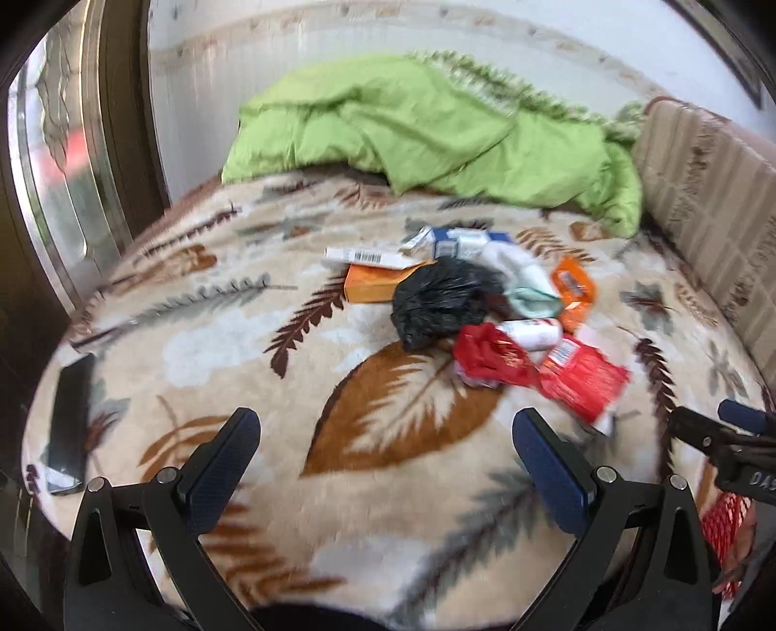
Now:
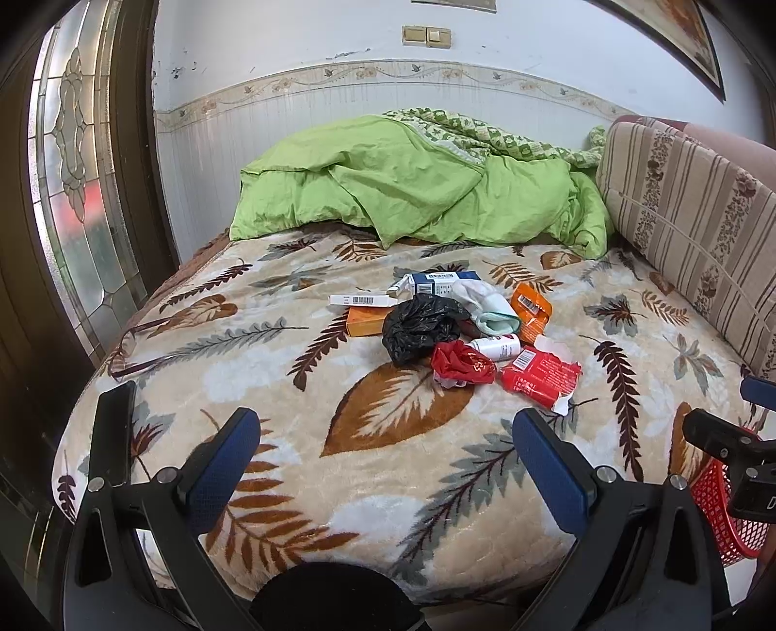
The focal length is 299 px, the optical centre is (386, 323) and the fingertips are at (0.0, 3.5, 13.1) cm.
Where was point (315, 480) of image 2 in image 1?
[291, 509]
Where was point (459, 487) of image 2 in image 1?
[478, 528]
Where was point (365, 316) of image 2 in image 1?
[369, 278]
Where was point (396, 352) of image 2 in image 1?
[408, 334]
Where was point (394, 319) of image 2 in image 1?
[410, 290]
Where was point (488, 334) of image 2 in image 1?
[523, 315]
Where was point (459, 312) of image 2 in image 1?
[492, 286]
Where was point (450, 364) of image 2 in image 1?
[482, 359]
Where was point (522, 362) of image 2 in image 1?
[561, 356]
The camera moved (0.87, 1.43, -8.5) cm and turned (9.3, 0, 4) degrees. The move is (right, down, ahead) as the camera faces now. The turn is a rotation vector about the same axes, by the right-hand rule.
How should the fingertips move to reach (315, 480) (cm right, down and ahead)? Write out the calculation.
Match in image 1: (291, 509)
Lens distortion: too large to triangulate
Estimated depth: about 21.9 cm
Right of the camera: about -6.0 cm
Down from the camera: about 13.1 cm
Offset = (right, down, depth) - fingertips = (-6.0, 13.1, 21.9) - (0.0, 3.5, 13.1) = (-6.0, 9.6, 8.8) cm
Between the fingers? no
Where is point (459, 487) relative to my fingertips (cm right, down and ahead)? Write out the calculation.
Match in image 1: (478, 528)
Lens distortion: too large to triangulate
Estimated depth: about 21.3 cm
Right of the camera: about 5.9 cm
Down from the camera: about 13.4 cm
Offset = (right, down, depth) - fingertips = (5.9, 13.4, 21.3) - (0.0, 3.5, 13.1) = (5.9, 9.9, 8.2) cm
Between the fingers? no
